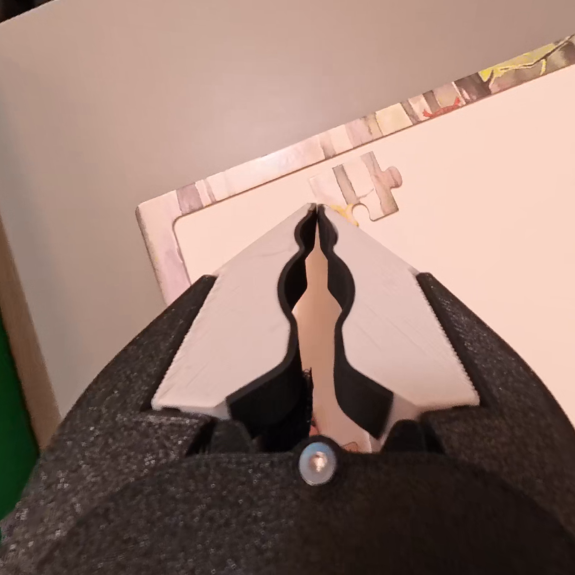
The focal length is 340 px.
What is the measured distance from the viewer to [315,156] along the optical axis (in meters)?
0.158

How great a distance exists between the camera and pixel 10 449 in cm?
17.5

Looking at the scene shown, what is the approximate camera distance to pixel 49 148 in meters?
0.183

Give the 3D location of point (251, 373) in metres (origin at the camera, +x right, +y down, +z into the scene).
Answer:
(-0.006, 0.016, 0.073)

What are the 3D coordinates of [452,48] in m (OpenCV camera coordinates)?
(0.082, -0.117, 0.143)

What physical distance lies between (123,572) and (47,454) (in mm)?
27

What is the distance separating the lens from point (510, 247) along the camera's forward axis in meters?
0.143

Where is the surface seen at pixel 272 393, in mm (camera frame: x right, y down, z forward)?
(-2, 20, 73)

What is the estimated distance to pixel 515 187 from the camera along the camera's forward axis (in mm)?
141

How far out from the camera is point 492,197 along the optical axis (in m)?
0.144

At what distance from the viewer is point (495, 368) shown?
0.069m

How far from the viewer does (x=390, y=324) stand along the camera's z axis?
0.261ft

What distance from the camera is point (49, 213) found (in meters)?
0.184
